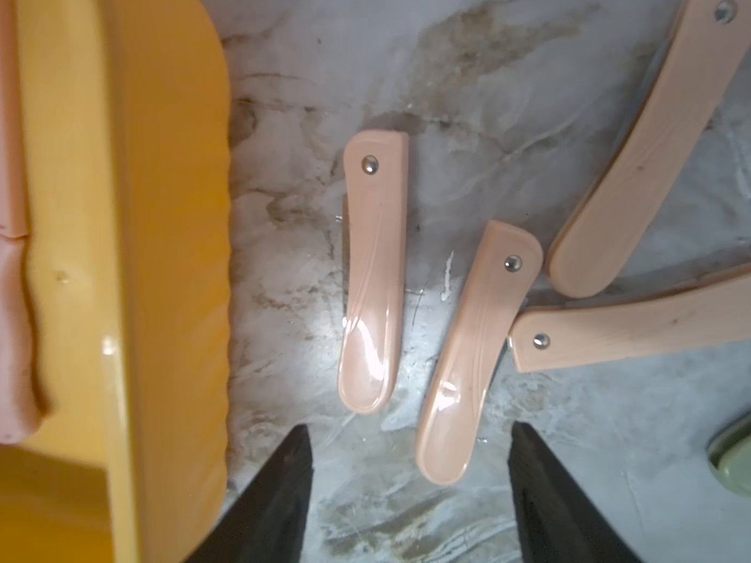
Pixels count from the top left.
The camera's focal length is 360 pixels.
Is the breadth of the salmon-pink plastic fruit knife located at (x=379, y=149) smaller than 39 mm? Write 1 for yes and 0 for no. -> 1
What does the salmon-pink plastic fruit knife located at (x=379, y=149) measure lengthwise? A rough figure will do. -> 99 mm
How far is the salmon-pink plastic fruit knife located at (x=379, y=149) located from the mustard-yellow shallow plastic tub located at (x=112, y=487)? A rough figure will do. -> 105 mm
